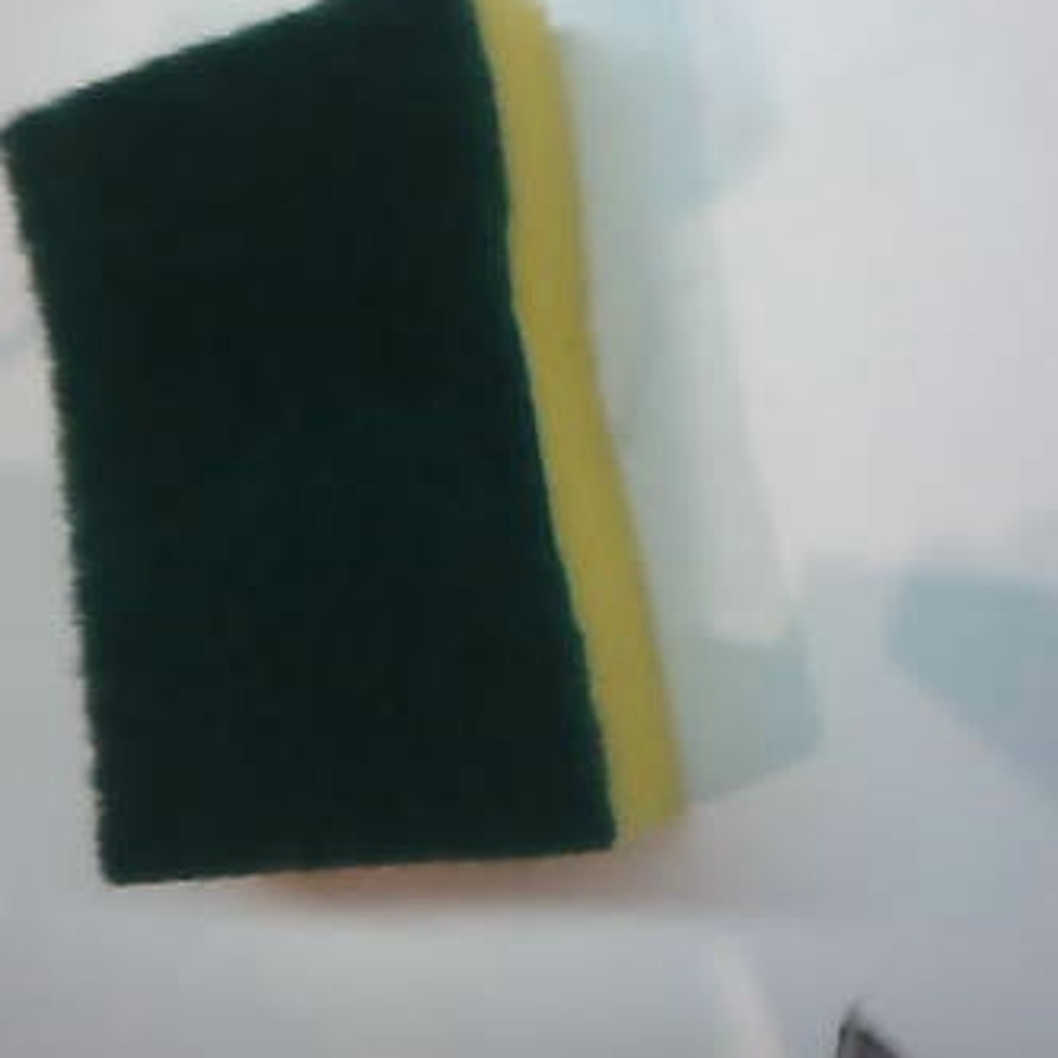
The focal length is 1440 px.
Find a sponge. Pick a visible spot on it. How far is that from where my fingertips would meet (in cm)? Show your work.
Where the fingertips would meet: at (290, 1044), depth ≈ 9.6 cm
Sponge: at (368, 645), depth ≈ 17.6 cm
Ahead = object depth - fingertip depth = 17.6 - 9.6 = 8.0 cm
Right of the fingertips ≈ 0.2 cm
Down from the fingertips ≈ -1.7 cm
Total distance = √(ahead² + right² + down²) = √(8.0² + 0.2² + (-1.7)²) = 8.2 cm
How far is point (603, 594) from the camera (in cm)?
17.4
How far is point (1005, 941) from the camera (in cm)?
16.9
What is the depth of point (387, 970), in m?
0.207
